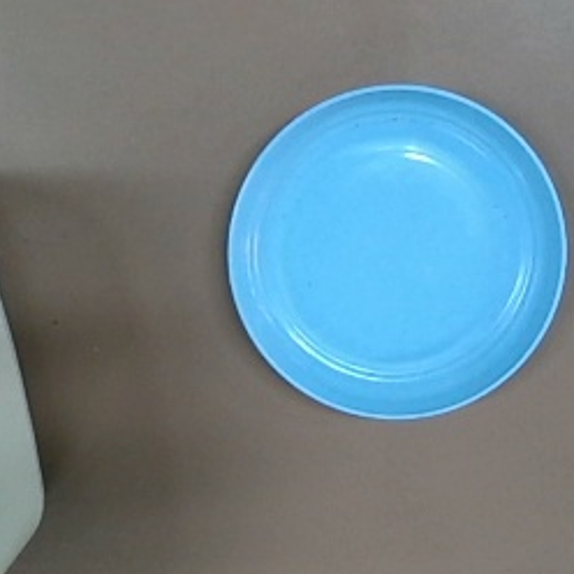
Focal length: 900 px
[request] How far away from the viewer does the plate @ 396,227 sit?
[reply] Roughly 54.1 cm.
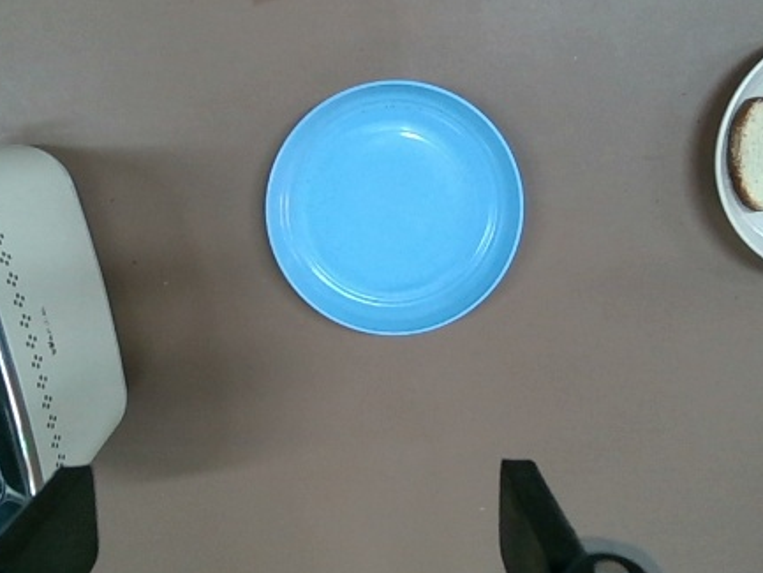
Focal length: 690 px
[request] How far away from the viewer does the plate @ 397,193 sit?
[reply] Roughly 54.1 cm.
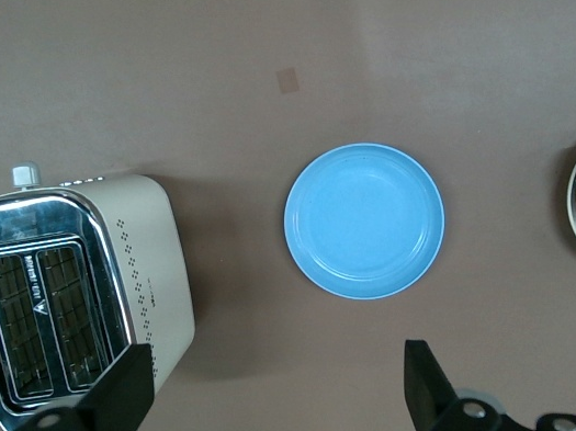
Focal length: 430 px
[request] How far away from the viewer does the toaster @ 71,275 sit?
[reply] Roughly 41.5 cm.
